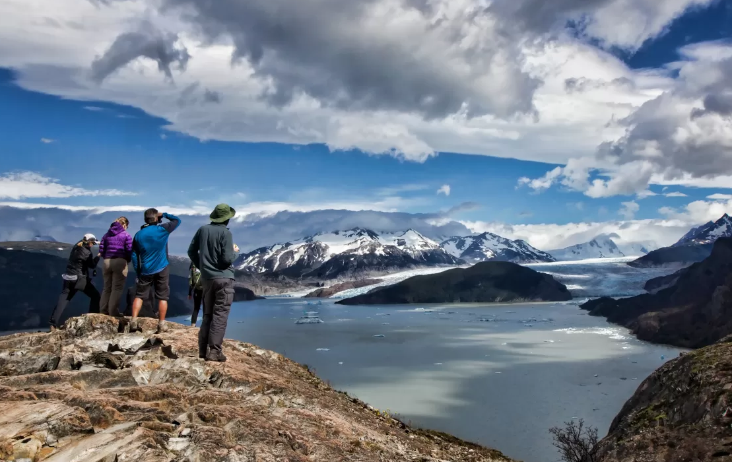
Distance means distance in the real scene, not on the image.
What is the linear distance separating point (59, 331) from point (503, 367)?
7194cm

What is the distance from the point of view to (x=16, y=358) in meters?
9.53

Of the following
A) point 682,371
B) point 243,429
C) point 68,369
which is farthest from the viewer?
point 682,371

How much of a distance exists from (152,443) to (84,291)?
9319 millimetres

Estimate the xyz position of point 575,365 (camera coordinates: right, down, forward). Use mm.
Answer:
(30880, 19859, 74642)

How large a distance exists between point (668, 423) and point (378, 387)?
44972 mm

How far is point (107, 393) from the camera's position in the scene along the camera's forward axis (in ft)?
25.3

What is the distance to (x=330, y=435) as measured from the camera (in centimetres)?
765

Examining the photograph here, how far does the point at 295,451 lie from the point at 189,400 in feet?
6.66

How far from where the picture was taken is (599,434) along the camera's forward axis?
1668 inches

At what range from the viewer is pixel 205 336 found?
390 inches

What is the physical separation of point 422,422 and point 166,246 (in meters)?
39.4

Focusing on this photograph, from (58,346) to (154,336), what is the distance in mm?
1698

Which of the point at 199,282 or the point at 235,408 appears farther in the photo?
the point at 199,282

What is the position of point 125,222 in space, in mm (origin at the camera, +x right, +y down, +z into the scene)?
(-5828, -196, 12809)

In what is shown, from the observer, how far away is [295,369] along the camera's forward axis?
12.6 metres

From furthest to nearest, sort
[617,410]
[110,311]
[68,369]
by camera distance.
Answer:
[617,410] → [110,311] → [68,369]

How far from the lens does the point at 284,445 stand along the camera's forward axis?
6.61 meters

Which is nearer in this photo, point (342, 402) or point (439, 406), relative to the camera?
point (342, 402)

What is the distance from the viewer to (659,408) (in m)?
23.5

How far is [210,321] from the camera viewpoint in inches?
388

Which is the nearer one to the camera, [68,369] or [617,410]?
[68,369]

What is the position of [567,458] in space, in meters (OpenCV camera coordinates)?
(5.37, 6.04, 13.48)
